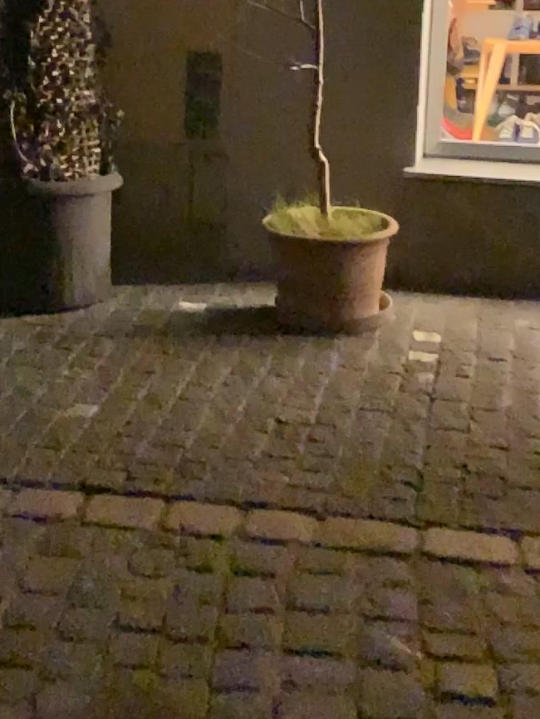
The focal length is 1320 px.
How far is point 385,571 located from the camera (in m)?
3.21

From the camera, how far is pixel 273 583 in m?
3.14

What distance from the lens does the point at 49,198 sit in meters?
4.83

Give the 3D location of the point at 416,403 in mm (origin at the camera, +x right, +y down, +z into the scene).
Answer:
(443, 127, 4147)

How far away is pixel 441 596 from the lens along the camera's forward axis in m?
3.11

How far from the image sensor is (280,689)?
8.93 feet

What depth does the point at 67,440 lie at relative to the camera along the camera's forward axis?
3894 mm

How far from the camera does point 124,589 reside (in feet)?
10.2

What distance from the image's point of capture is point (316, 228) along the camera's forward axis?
4.63 m

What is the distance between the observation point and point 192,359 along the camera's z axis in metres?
4.49
